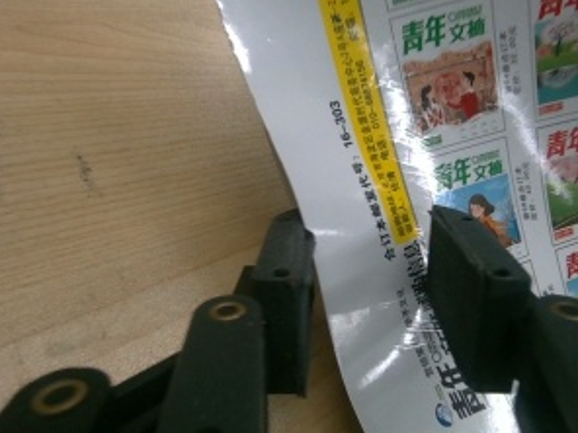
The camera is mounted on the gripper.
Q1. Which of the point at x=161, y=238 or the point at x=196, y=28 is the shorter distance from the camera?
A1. point at x=161, y=238

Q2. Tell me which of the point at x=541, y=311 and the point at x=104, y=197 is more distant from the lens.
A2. point at x=104, y=197

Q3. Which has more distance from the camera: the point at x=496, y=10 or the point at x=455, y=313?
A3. point at x=496, y=10

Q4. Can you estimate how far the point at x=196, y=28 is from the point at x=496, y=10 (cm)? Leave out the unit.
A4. 12.1

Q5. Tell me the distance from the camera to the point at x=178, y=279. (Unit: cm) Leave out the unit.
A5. 12.1

